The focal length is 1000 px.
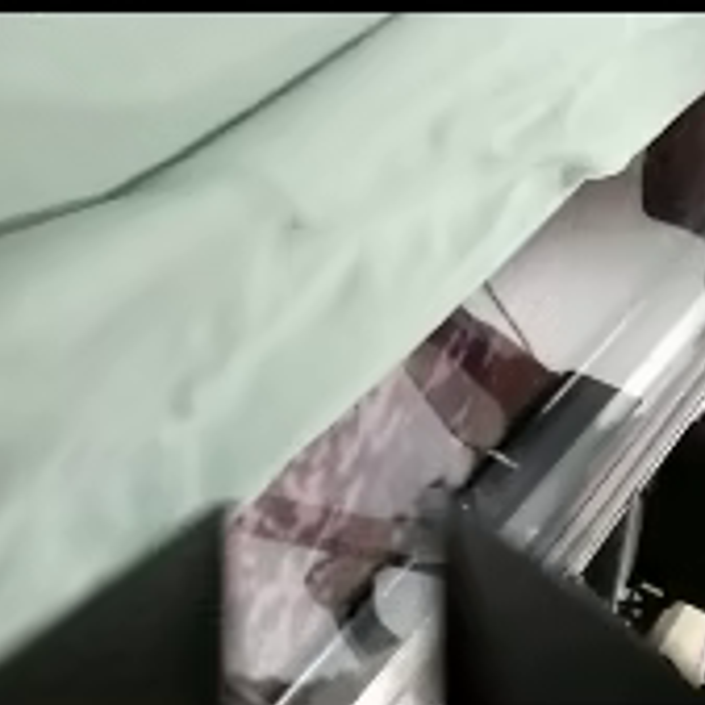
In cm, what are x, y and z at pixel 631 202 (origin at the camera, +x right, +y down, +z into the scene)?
(15.9, -8.5, 57.7)

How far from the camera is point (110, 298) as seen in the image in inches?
9.96

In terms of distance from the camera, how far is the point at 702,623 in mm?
1065

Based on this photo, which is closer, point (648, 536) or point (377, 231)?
point (377, 231)

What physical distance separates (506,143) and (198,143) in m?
0.17

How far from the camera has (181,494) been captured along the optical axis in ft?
1.01

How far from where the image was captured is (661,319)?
26.77 inches

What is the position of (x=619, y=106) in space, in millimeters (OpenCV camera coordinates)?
(123, -114, 469)

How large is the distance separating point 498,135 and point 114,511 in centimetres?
20.5

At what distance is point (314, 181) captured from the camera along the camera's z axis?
30.4cm

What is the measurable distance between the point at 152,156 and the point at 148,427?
7.8 cm

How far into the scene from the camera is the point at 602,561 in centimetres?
73.1

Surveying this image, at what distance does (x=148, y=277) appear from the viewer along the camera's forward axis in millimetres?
261

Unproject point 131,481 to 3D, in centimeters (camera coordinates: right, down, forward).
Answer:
(-6.3, 3.7, 28.5)

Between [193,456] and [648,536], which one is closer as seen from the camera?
[193,456]

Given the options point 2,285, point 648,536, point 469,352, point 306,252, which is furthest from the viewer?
point 648,536

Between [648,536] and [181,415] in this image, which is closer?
[181,415]

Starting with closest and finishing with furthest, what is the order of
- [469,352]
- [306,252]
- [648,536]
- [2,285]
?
1. [2,285]
2. [306,252]
3. [469,352]
4. [648,536]

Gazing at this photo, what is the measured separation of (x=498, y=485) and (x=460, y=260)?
19.4 centimetres

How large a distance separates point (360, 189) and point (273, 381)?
68 mm

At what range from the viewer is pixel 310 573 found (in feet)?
1.41

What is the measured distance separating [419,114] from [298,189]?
0.06m

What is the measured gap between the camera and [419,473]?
0.48 metres
